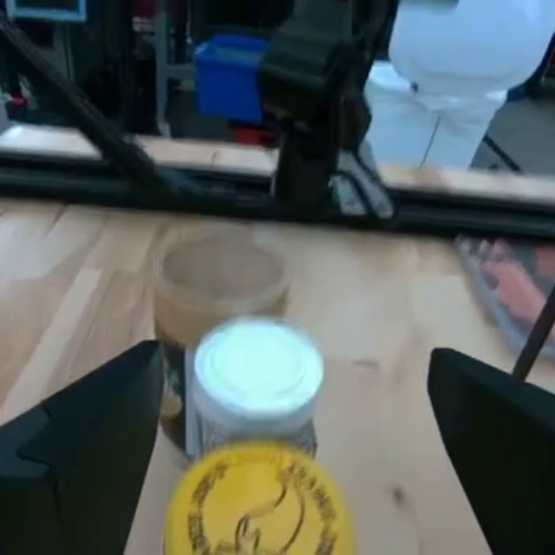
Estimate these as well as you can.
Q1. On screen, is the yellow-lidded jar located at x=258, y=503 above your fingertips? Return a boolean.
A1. False.

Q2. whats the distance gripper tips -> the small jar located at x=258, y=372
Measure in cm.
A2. 6.0 cm.

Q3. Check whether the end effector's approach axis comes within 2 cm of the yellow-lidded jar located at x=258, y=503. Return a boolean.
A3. False

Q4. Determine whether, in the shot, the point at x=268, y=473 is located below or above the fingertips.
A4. Below.

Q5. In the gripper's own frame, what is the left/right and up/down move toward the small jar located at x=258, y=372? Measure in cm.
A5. 0.8 cm to the left, then 3.1 cm down.

